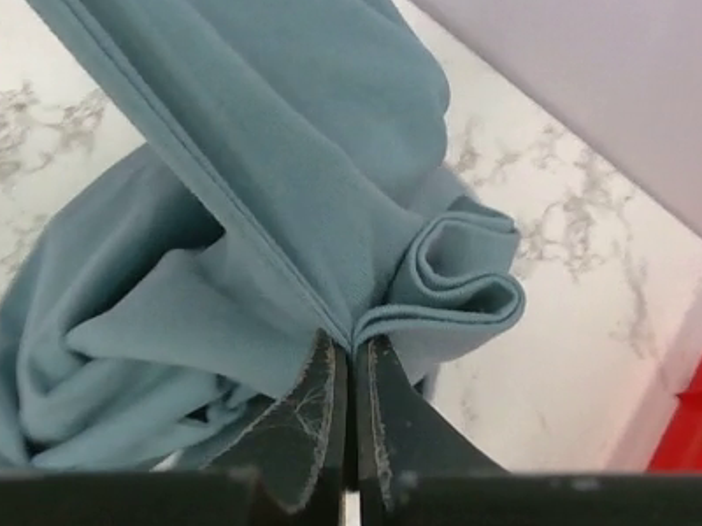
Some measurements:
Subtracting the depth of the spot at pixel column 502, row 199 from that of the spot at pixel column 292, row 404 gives -416 mm.
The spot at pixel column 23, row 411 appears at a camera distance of 243 mm.
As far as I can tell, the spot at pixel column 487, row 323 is 148 mm from the camera.
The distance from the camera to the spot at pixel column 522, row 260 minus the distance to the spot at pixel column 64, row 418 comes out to 272 mm.
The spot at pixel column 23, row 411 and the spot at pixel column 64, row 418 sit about 19 mm from each other.
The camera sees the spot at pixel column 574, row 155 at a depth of 547 mm.
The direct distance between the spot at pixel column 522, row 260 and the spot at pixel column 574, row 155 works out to 108 mm.
